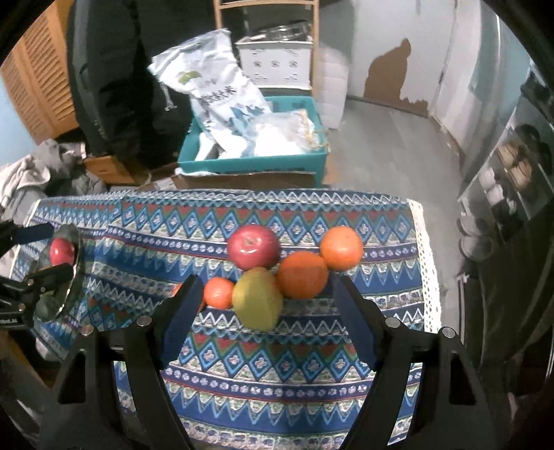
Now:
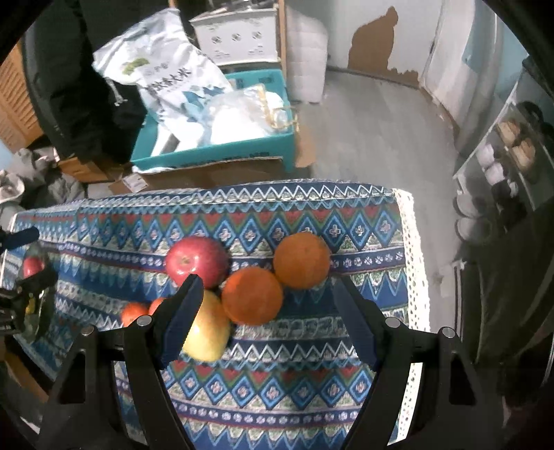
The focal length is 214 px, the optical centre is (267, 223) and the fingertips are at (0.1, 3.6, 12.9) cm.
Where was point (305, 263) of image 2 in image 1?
[346, 248]
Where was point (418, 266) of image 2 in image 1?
[428, 258]
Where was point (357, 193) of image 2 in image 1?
[380, 201]
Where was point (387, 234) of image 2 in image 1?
[403, 232]
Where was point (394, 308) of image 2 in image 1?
[412, 290]
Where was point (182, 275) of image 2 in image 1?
[245, 254]
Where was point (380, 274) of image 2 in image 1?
[399, 263]
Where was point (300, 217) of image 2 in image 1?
[337, 217]
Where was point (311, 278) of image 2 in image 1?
[349, 262]
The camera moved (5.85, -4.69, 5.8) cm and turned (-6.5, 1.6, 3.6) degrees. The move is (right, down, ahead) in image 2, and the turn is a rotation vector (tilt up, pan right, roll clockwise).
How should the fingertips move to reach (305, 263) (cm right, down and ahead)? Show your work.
Match in image 1: (346, 248)
Lens distortion: small
With the camera's turn undone = (346, 248) rotated by (6.5, -1.6, -3.6) degrees = (339, 219)
Shift in y = 219 − 263 = -44 px
Pixels from centre = 219 − 223 = -4 px
Depth = (focal length × move down − pixels from centre × move ahead) ÷ shift = (214 × (-4.69) − (-4) × 5.8) ÷ (-44) = (-1003.66 − (-23.2)) ÷ (-44) = -980.46 ÷ (-44) = 22.3 cm
Right of the camera = (x − centre x) × depth ÷ focal length = (305 − 267) × 22.3 ÷ 214 = 4.0 cm
Down from the camera = (y − centre y) × depth ÷ focal length = (263 − 223) × 22.3 ÷ 214 = 4.2 cm
Offset = (right, down, depth) − fingertips = (4.0, 4.2, 22.3) − (0.1, 3.6, 12.9) = (3.9, 0.6, 9.4) cm
Between the fingers? no
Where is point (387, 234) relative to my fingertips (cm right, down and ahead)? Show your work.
Match in image 1: (403, 232)
Lens distortion: large, but it mostly cancels out here
With the camera's turn undone = (403, 232) rotated by (6.5, -1.6, -3.6) degrees = (395, 199)
Shift in y = 199 − 234 = -35 px
Pixels from centre = 199 − 223 = -24 px
Depth = (focal length × move down − pixels from centre × move ahead) ÷ shift = (214 × (-4.69) − (-24) × 5.8) ÷ (-35) = (-1003.66 − (-139.2)) ÷ (-35) = -864.46 ÷ (-35) = 24.7 cm
Right of the camera ≈ 15.6 cm
Down from the camera ≈ 1.3 cm
Offset = (right, down, depth) − fingertips = (15.6, 1.3, 24.7) − (0.1, 3.6, 12.9) = (15.5, -2.3, 11.8) cm
Between the fingers? no
